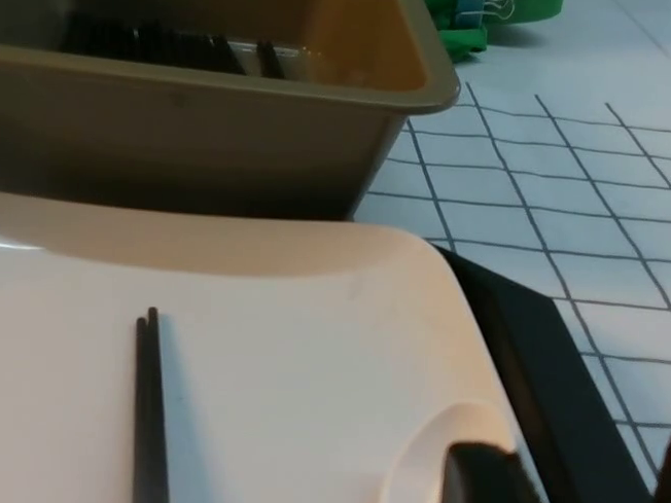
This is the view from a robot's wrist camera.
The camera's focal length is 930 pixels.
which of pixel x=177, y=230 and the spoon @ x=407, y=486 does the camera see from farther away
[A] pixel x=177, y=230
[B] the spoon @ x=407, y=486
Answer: [A]
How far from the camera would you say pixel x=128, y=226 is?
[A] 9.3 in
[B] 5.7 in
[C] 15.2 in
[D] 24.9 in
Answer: [C]
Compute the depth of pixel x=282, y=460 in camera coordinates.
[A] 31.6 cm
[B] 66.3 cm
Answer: [A]
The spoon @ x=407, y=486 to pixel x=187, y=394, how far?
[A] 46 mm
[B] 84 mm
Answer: [B]
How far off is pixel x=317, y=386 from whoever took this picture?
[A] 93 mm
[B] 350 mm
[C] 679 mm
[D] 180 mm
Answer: [B]
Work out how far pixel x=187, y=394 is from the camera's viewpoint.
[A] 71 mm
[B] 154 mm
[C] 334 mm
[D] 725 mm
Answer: [C]
